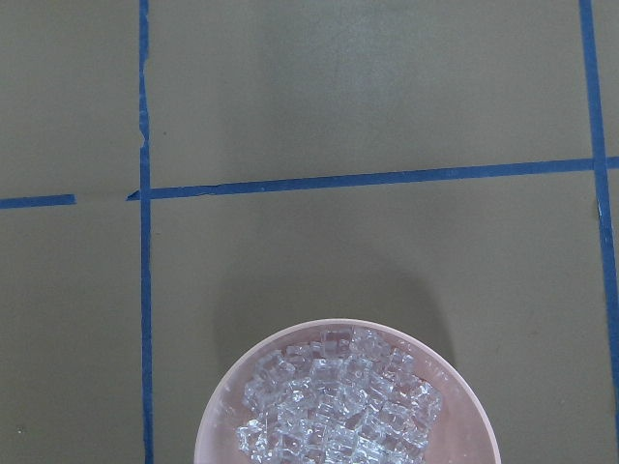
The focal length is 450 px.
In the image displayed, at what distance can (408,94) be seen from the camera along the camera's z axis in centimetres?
40.2

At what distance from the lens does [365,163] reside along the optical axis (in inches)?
15.88

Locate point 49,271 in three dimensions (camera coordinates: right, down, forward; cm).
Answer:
(-25.4, 4.0, 43.5)

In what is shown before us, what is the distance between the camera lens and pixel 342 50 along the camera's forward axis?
0.412 metres

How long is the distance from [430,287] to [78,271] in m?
0.331

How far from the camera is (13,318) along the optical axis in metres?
0.437

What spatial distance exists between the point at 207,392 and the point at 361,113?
0.955ft

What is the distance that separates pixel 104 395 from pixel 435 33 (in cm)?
45.3

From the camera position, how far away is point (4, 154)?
0.449m

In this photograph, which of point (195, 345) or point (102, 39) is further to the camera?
point (102, 39)

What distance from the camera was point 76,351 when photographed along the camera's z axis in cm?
42.7

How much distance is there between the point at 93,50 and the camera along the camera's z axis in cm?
44.4

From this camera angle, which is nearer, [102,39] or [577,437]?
[577,437]

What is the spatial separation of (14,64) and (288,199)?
1.048ft

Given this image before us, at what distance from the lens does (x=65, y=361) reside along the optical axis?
1.403 ft

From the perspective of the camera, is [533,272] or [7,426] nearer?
[533,272]

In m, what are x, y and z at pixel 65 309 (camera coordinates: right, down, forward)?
(-0.237, 0.076, 0.431)

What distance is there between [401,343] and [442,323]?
0.310 ft

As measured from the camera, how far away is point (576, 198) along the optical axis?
1.243 ft

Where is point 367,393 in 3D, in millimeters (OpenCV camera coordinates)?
(43, 125, 342)

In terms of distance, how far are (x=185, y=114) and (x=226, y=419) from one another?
275 millimetres
